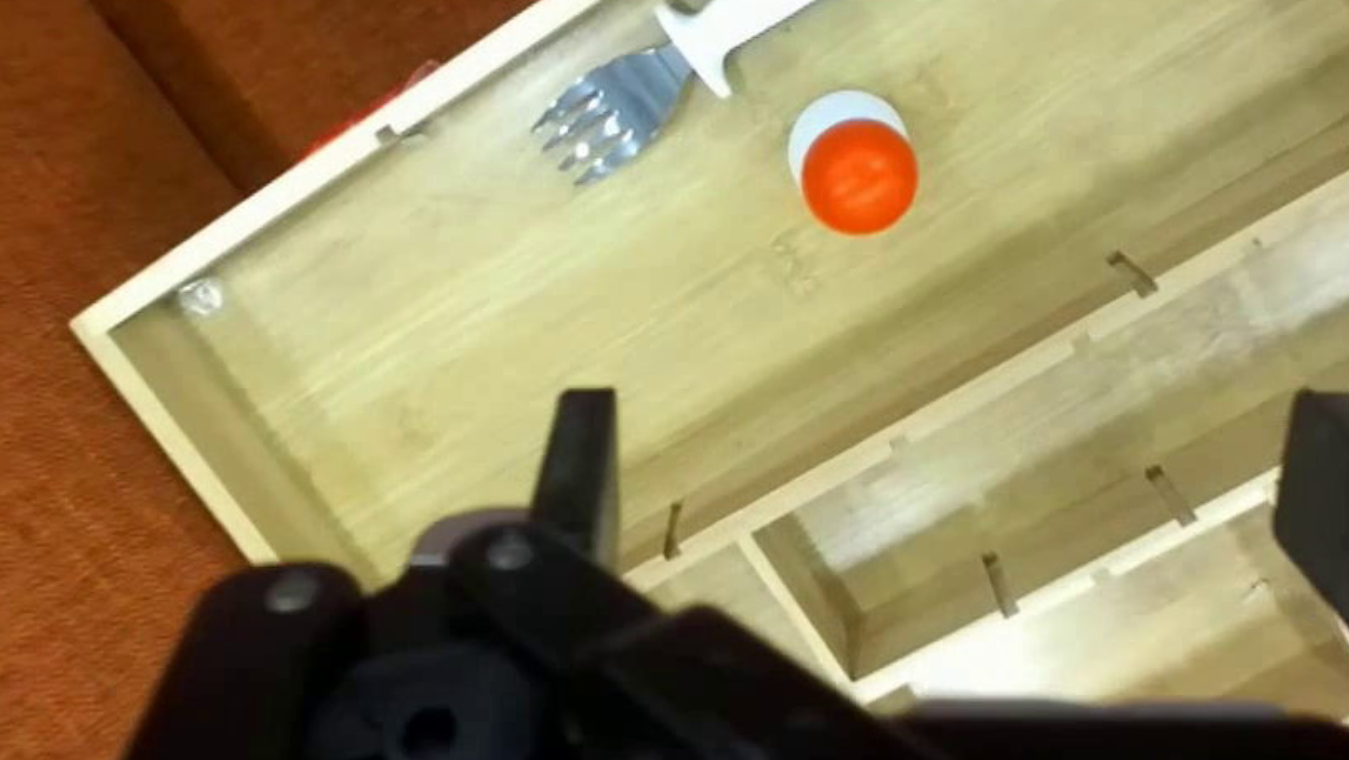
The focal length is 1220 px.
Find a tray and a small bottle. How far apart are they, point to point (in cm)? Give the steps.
Tray: at (1318, 37), depth ≈ 33.8 cm
Small bottle: at (851, 154), depth ≈ 30.0 cm
Gap in the image plane ≈ 13.8 cm
Depth gap = 33.8 − 30.0 = 3.8 cm
Total distance = √(gap in the image plane² + depth gap²) = √(13.8² + 3.8²) = 14.3 cm
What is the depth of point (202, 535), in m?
0.384
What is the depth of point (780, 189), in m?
0.363
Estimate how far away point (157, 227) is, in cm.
42.9
